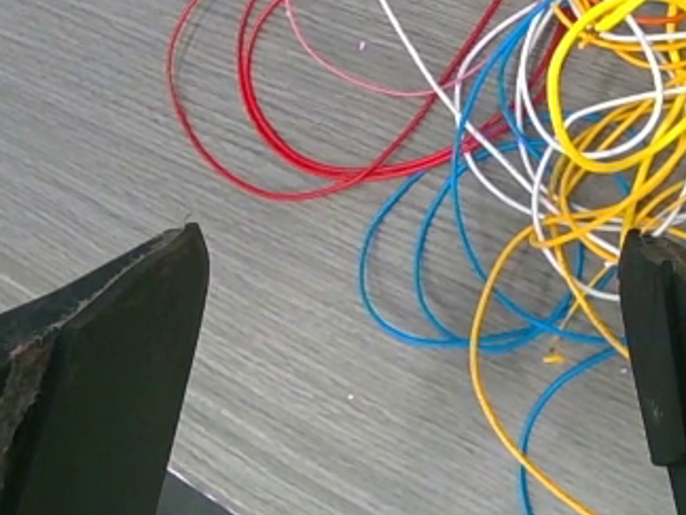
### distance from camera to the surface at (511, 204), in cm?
Roughly 26.4 cm.

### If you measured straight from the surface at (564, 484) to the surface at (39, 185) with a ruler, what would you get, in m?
Roughly 0.237 m.

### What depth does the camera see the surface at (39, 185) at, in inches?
Roughly 14.0 in.

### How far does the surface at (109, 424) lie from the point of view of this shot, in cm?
Roughly 11.3 cm.

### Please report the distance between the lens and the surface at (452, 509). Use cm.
Roughly 27.9 cm.

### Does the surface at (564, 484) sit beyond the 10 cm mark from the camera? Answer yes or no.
Yes.

